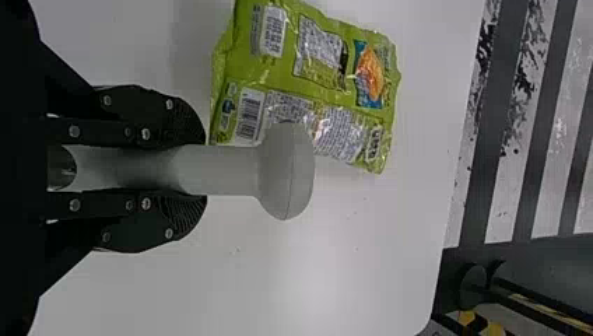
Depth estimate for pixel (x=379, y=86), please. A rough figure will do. It's roughly 34 centimetres from the lens.
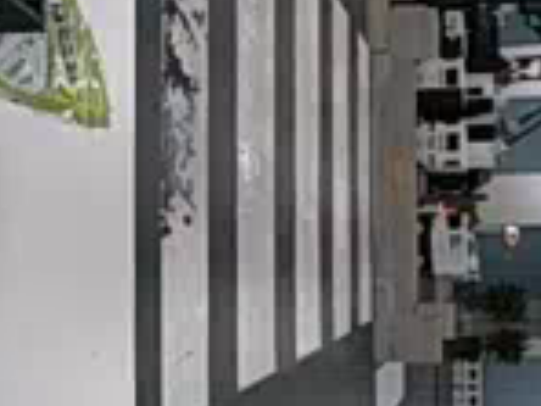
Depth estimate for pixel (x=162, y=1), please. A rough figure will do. It's roughly 256 centimetres from the lens.
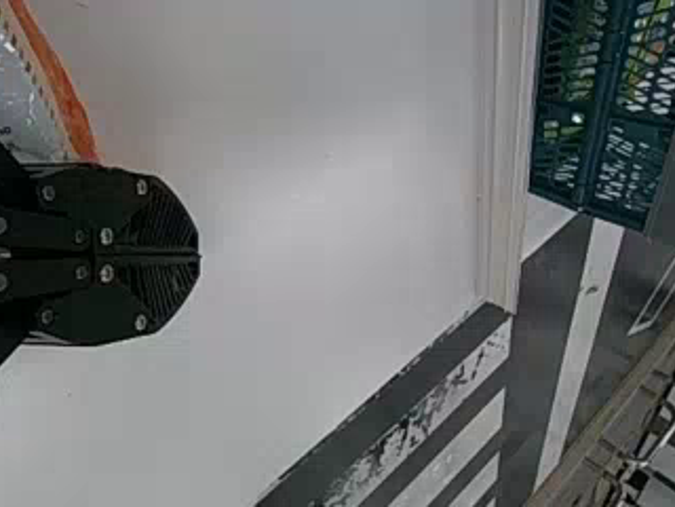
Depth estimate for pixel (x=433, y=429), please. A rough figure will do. It's roughly 261 centimetres from the lens.
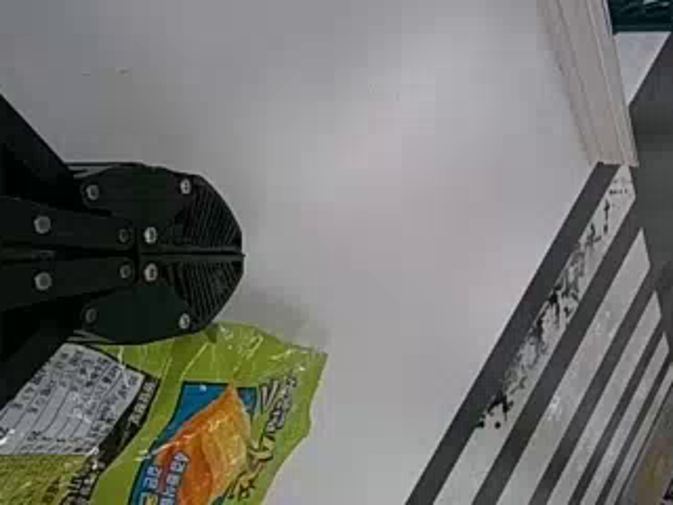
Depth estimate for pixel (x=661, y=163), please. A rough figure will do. It's roughly 268 centimetres from the lens.
